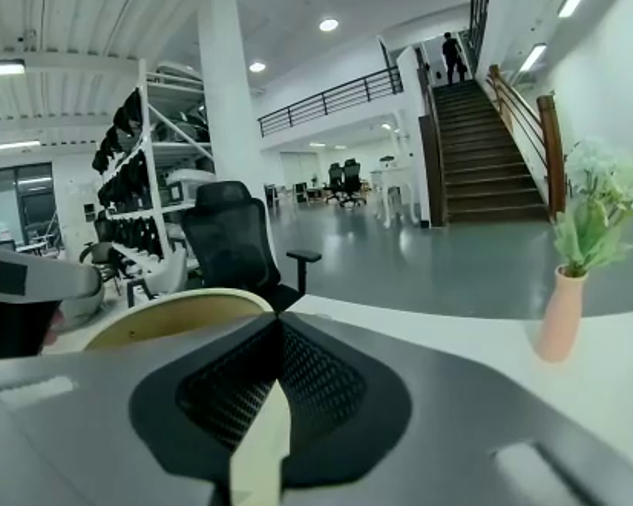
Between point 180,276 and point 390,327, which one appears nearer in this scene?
point 390,327

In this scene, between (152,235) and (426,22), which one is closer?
(152,235)

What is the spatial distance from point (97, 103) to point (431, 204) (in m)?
4.971

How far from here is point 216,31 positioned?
995 mm

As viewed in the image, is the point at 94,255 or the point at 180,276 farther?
the point at 94,255

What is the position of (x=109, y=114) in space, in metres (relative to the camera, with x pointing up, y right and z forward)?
(2.264, -3.596, 2.581)

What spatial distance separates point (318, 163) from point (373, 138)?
160.5cm

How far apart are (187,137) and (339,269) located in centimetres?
164.7

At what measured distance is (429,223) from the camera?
2548 mm

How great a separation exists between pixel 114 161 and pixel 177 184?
45.25 inches

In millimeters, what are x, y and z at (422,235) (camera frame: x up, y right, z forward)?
(162, 1161, 2492)

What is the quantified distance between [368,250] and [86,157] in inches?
215.35

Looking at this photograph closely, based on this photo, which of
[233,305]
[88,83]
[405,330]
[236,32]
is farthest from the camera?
[88,83]

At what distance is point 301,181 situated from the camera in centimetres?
587.7

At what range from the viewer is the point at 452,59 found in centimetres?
375.4

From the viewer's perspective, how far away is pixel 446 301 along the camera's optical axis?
140.1cm

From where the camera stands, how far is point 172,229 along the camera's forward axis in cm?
147.3

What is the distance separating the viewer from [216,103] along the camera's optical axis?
118.6cm

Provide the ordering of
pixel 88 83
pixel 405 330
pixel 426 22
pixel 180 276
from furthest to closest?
pixel 426 22 → pixel 88 83 → pixel 180 276 → pixel 405 330

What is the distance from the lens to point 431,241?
89.38 inches

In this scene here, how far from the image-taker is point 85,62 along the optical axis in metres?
1.100

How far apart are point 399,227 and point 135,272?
3250mm

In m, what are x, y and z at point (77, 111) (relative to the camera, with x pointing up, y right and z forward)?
(2.071, -3.807, 2.052)
